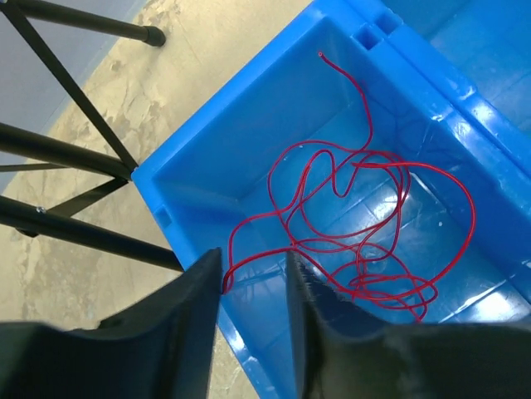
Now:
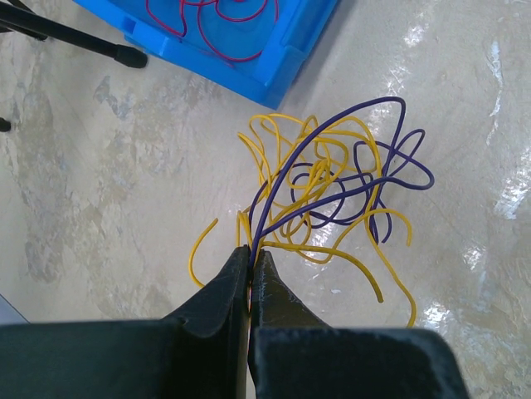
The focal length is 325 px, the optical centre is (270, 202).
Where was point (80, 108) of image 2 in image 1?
[137, 270]
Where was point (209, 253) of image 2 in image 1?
out of view
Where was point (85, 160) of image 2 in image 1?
hidden
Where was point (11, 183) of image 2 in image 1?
[15, 285]
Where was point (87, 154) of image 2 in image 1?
hidden
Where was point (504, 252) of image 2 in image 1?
out of view
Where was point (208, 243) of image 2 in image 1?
out of view
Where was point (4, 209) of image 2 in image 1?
out of view
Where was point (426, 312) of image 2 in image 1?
out of view
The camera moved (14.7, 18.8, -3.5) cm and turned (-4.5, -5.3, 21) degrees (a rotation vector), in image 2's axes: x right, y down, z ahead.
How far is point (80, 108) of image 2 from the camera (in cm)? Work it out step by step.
Same point in image 1: (137, 270)
Lens distortion: small
Without the rotation = (137, 270) rotated by (4.5, 5.3, -21) degrees = (199, 278)
Shift in y = 278 - 108 = 170 px
Pixels from centre = 278 - 202 = 76 px
Depth = (focal length * move down - pixels from centre * move ahead) / shift = (325 * 18.8 - 76 * (-3.5)) / 170 = (6110 - (-266)) / 170 = 6376 / 170 = 37.5 cm
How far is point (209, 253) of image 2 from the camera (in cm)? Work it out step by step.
Same point in image 1: out of view, so can't triangulate
Depth by eye ~ 31.1 cm
